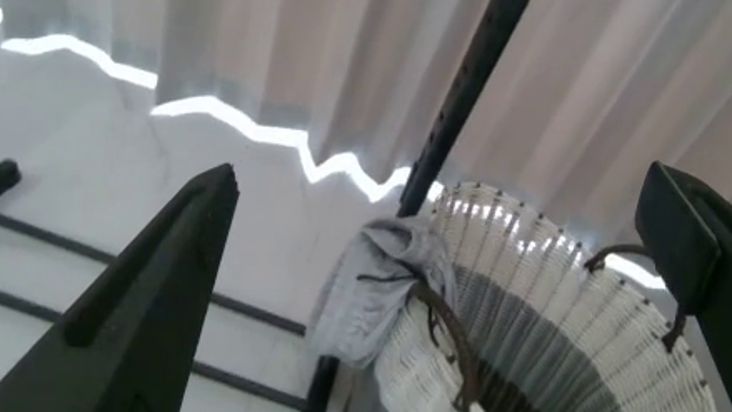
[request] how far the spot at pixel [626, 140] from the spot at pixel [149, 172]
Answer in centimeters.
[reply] I get 108.6 centimeters.
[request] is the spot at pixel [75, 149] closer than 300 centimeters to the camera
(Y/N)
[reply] Y.
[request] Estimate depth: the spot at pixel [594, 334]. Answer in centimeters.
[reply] It's roughly 74.7 centimeters from the lens.
